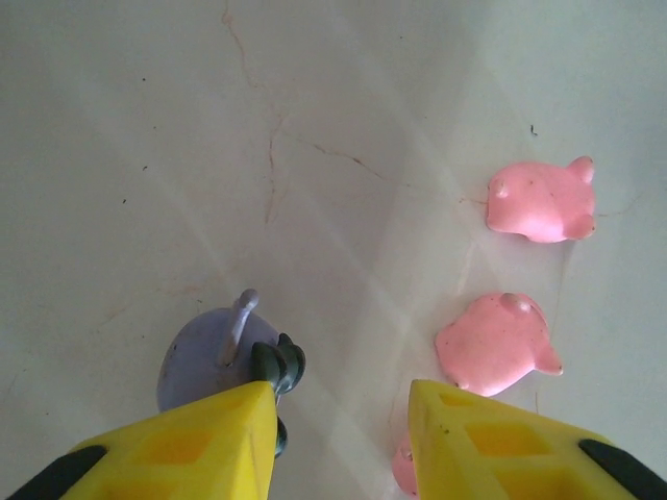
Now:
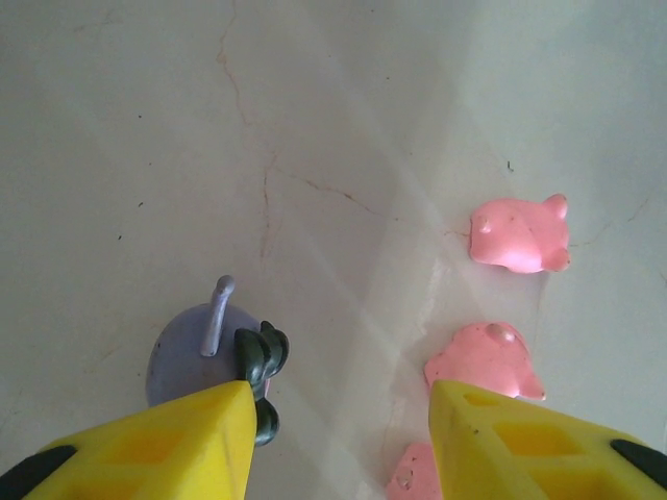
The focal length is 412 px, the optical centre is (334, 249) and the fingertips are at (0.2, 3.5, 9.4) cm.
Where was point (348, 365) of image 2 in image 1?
[355, 334]
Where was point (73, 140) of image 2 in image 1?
[77, 106]
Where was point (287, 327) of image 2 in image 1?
[292, 295]
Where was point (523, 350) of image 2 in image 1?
[540, 322]
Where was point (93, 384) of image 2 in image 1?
[98, 346]
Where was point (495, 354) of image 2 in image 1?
[509, 325]
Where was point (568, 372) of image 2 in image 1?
[592, 347]
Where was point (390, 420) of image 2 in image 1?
[398, 390]
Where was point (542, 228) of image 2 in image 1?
[565, 193]
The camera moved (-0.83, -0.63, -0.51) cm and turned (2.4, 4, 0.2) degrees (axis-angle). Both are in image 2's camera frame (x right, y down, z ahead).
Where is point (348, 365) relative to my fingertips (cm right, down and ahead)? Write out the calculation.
In image 1: (355, 334)
Lens distortion: small
Without the rotation = (355, 334) rotated by (-2.4, -4, -0.2) degrees = (327, 352)
Disparity in x = 327 - 348 = -21 px
Pixels from centre = 327 - 334 = -7 px
Depth = (focal length × move right - pixels from centre × move ahead) / disparity = (412 × (-0.83) - (-7) × (-0.51)) / (-21) = (-341.96 - 3.57) / (-21) = -345.53 / (-21) = 16.5 cm
Right of the camera = (x - centre x) × depth / focal length = (348 - 334) × 16.5 / 412 = 0.6 cm
Down from the camera = (y - centre y) × depth / focal length = (365 - 249) × 16.5 / 412 = 4.6 cm
Offset = (right, down, depth) - fingertips = (0.6, 4.6, 16.5) - (0.2, 3.5, 9.4) = (0.4, 1.1, 7.1) cm
Between the fingers? no
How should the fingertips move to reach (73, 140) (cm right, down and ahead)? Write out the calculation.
In image 1: (77, 106)
Lens distortion: small
Without the rotation = (77, 106) rotated by (-2.4, -4, -0.2) degrees = (39, 120)
Disparity in x = 39 - 73 = -34 px
Pixels from centre = 39 - 334 = -295 px
Depth = (focal length × move right - pixels from centre × move ahead) / disparity = (412 × (-0.83) - (-295) × (-0.51)) / (-34) = (-341.96 - 150.45) / (-34) = -492.41 / (-34) = 14.5 cm
Right of the camera = (x - centre x) × depth / focal length = (73 - 334) × 14.5 / 412 = -9.2 cm
Down from the camera = (y - centre y) × depth / focal length = (140 - 249) × 14.5 / 412 = -3.8 cm
Offset = (right, down, depth) - fingertips = (-9.2, -3.8, 14.5) - (0.2, 3.5, 9.4) = (-9.4, -7.3, 5.1) cm
Between the fingers? no
